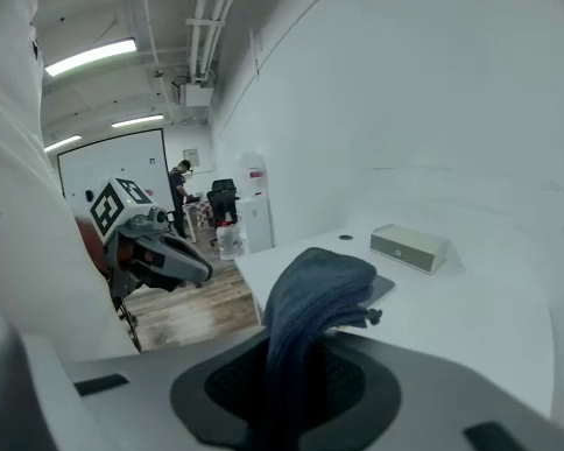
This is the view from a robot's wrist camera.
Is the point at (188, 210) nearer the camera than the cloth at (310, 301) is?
no
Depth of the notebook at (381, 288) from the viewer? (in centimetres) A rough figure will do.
Roughly 39 centimetres from the viewpoint.
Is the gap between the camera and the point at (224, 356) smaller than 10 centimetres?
yes
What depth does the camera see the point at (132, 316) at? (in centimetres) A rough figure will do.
Somewhere near 119 centimetres.
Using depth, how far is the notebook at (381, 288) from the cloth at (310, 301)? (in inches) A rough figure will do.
Close to 16 inches.
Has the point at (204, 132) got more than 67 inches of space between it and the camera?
yes
